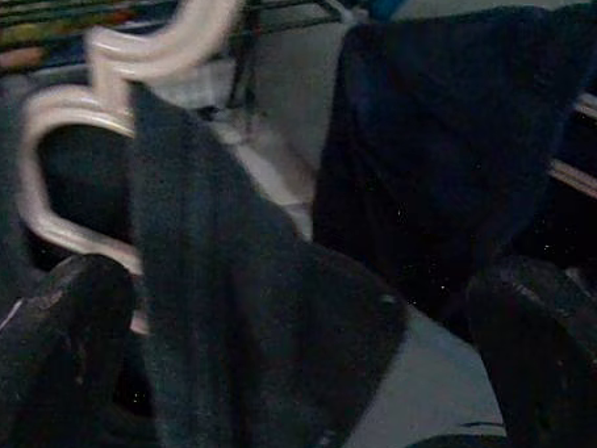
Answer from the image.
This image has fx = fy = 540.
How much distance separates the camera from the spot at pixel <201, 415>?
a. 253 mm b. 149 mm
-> b
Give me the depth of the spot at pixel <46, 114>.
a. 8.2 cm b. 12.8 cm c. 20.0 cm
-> b
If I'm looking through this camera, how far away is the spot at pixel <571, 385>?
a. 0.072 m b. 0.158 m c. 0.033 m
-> a
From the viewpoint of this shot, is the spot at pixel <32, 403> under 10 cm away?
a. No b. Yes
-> b
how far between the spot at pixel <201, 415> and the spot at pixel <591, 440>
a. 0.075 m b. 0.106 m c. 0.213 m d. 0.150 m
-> b
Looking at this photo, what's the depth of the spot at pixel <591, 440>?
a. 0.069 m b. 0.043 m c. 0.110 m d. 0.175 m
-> a
